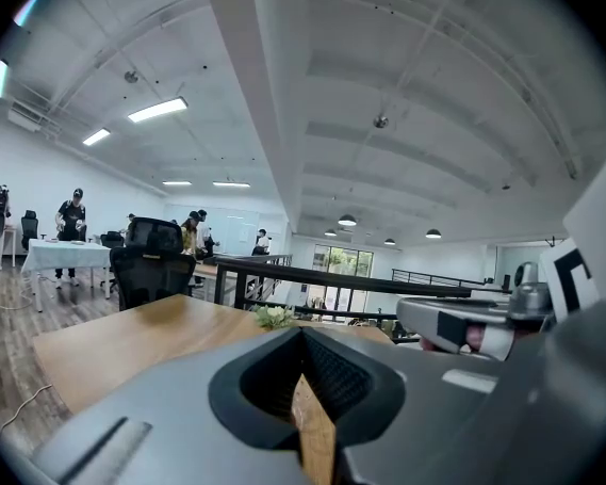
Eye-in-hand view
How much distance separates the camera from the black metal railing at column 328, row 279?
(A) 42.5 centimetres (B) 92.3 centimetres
(B) 92.3 centimetres

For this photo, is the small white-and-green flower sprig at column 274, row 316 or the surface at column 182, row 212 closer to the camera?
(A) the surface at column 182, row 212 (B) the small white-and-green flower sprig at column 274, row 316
(B) the small white-and-green flower sprig at column 274, row 316

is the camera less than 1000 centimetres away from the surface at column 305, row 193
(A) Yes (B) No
(A) Yes

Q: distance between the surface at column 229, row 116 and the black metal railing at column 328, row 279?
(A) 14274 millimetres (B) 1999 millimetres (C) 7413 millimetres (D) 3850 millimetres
(D) 3850 millimetres

